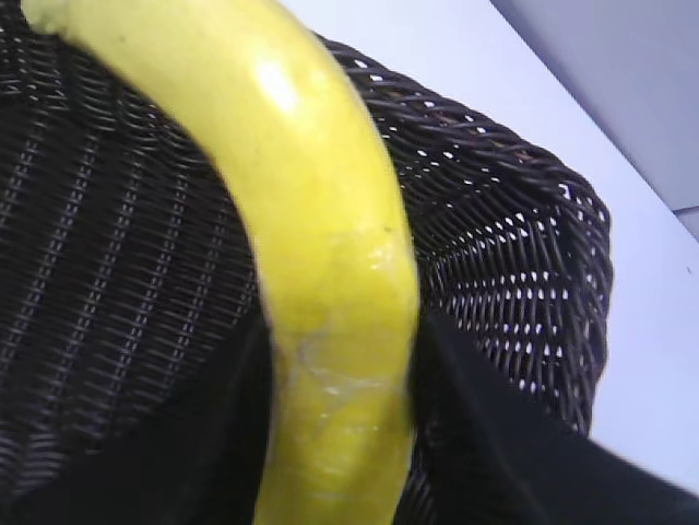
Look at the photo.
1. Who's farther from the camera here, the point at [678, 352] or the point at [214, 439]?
The point at [678, 352] sits farther back.
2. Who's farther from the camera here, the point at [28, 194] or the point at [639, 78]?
The point at [639, 78] sits farther back.
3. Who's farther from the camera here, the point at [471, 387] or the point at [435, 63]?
The point at [435, 63] sits farther back.
